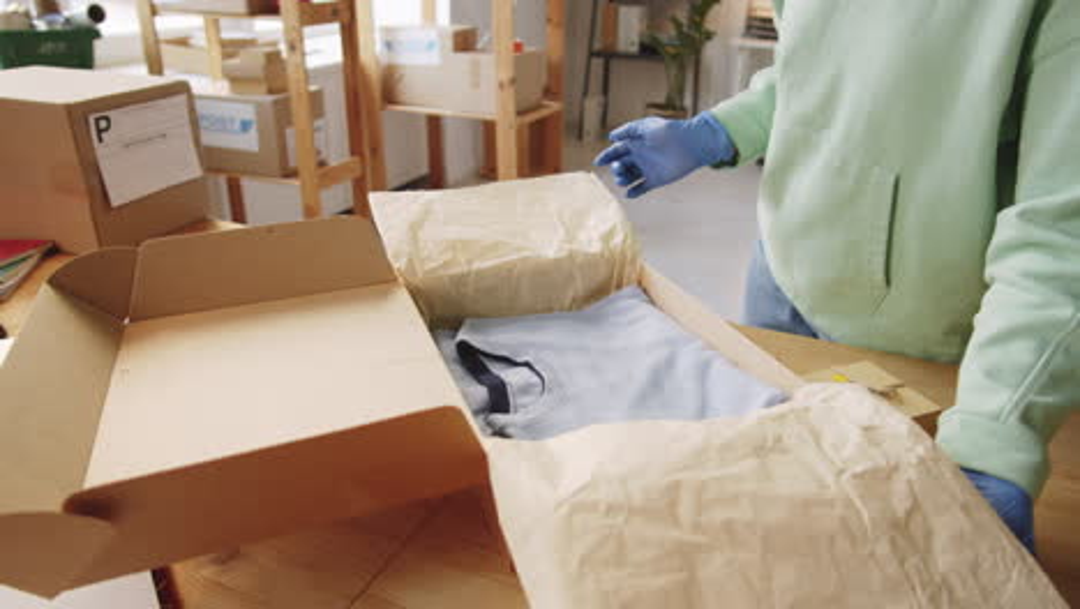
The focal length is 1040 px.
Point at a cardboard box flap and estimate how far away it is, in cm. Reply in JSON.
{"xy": [257, 266], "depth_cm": 98.9}
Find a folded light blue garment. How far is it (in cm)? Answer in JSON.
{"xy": [591, 370], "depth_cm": 96.4}
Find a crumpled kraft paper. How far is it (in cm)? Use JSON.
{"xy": [508, 247], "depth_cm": 105.8}
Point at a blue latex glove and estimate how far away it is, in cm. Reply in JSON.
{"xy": [663, 151], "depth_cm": 129.0}
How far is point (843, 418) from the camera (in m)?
0.76
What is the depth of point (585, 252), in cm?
107.3
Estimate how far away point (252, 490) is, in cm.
77.6
